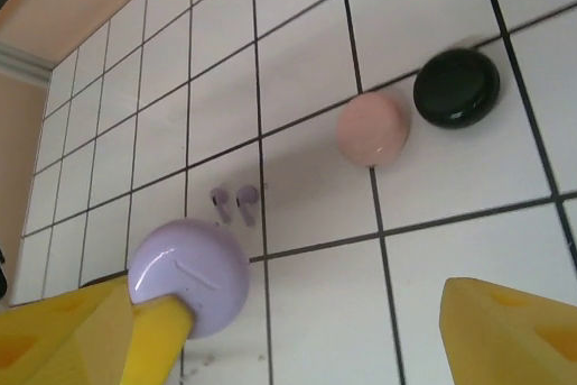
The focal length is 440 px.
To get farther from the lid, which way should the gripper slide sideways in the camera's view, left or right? Left
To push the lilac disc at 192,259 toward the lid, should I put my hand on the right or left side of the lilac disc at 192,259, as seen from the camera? Left
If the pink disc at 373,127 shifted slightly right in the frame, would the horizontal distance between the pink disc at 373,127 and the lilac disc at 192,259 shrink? No
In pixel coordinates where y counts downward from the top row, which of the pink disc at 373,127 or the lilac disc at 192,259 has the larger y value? The lilac disc
